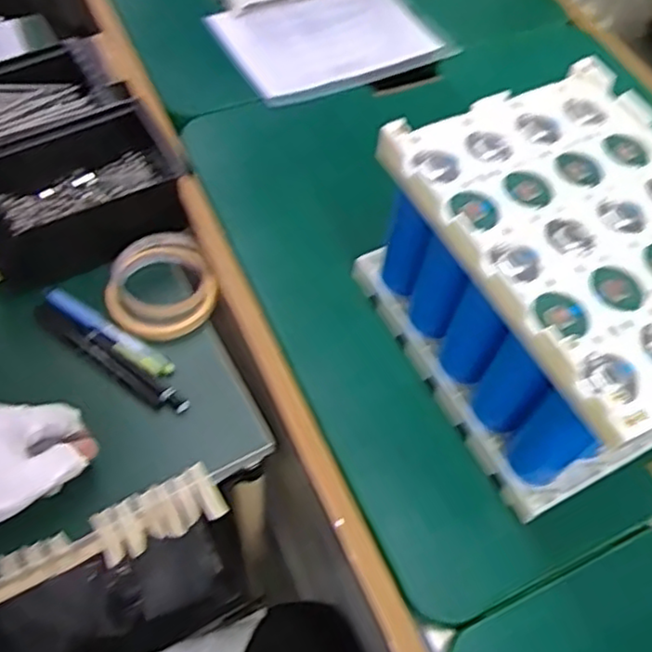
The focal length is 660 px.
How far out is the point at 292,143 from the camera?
2.154 ft

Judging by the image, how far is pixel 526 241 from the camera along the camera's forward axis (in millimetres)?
399

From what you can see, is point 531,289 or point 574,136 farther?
point 574,136

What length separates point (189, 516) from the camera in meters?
0.484

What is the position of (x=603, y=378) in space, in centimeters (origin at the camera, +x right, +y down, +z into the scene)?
(14.6, 2.8, 34.9)

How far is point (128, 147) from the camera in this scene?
0.637 meters

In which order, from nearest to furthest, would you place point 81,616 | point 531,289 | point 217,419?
point 531,289, point 217,419, point 81,616

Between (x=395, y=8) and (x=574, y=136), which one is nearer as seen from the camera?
(x=574, y=136)

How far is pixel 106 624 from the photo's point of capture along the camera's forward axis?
926 mm

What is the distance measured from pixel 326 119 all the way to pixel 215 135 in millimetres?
114

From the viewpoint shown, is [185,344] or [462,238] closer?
[462,238]

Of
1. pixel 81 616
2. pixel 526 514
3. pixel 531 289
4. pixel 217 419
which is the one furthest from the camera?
pixel 81 616

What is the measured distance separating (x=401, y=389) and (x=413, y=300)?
70mm

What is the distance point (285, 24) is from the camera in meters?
0.740

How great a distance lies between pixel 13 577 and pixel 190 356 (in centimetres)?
20.6

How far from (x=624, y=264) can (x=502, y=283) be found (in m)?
0.084

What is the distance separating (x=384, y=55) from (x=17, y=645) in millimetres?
887

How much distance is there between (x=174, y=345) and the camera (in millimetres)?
562

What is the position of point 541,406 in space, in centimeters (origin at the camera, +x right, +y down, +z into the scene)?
(13.2, 4.9, 40.4)

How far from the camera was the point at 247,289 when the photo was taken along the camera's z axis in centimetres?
56.0

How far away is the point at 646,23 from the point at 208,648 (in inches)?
93.16

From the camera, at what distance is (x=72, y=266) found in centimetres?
57.8

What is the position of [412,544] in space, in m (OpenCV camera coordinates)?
(0.060, 0.151, 0.457)
